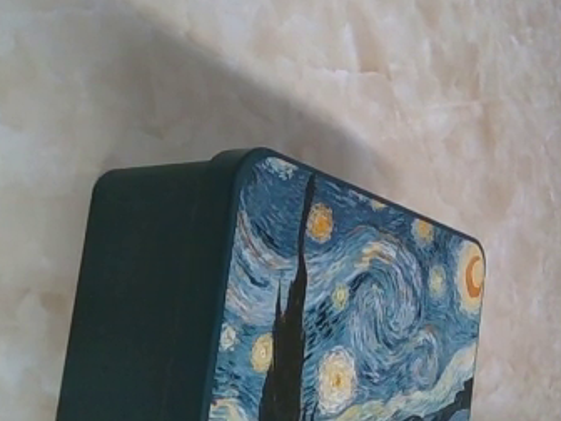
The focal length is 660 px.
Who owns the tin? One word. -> Unknown
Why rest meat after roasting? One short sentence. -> Resting helps the meat hold on to its juices when it's cut.
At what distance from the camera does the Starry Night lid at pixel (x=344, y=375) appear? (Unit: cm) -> about 22.5cm
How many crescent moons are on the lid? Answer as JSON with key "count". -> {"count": 1}
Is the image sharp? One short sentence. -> It's slightly soft and grainy, but the main details are clear.
